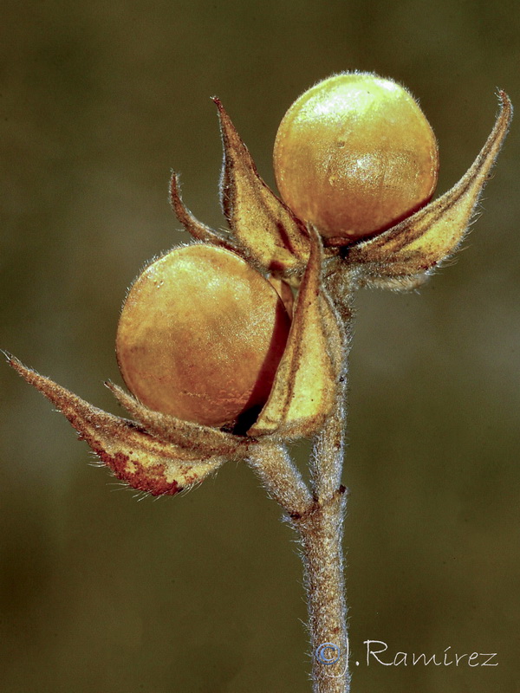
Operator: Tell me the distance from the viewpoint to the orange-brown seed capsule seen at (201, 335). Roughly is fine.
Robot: 0.04 m
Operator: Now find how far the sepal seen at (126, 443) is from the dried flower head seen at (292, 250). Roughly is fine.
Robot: 0.01 m
